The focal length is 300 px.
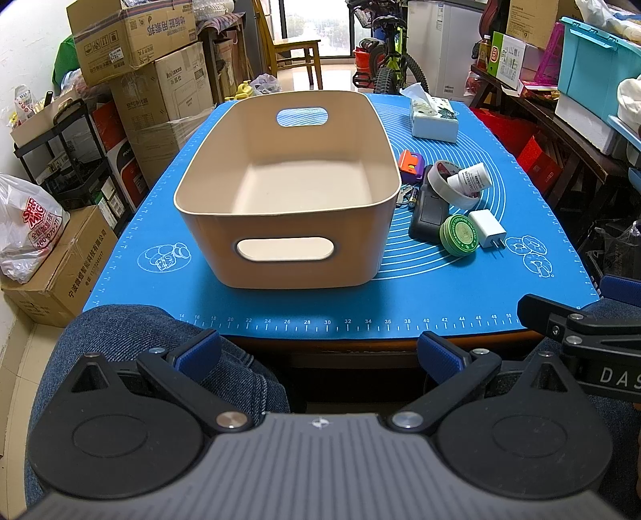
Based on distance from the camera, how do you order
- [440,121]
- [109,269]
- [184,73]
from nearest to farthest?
[109,269], [440,121], [184,73]

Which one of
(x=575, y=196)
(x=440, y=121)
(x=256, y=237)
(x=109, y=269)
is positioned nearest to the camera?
(x=256, y=237)

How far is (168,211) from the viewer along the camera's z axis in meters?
0.418

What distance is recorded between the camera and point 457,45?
1137 mm

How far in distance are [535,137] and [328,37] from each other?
9.269 feet

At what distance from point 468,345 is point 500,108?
1.391 meters

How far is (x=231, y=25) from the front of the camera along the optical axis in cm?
126.4

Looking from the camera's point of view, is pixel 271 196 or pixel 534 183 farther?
pixel 534 183

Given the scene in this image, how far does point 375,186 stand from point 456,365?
0.982ft

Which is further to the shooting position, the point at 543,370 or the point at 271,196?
the point at 271,196

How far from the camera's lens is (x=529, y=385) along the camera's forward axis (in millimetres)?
63

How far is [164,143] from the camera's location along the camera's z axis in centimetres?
100.3

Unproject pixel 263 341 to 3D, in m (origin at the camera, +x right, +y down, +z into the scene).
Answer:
(-0.057, 0.077, 0.280)

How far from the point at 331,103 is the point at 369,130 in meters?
0.092

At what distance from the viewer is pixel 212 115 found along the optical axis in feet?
2.204

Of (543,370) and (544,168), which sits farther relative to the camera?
(544,168)

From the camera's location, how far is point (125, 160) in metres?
1.026

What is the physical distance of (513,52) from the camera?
76.0cm

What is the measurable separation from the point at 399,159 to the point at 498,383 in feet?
1.411

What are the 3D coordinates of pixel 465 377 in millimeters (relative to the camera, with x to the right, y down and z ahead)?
(41, 33, 74)

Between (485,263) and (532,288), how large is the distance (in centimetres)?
7.0

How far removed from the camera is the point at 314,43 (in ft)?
5.571

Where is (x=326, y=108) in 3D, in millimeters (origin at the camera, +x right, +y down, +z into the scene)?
(6, -243, 426)
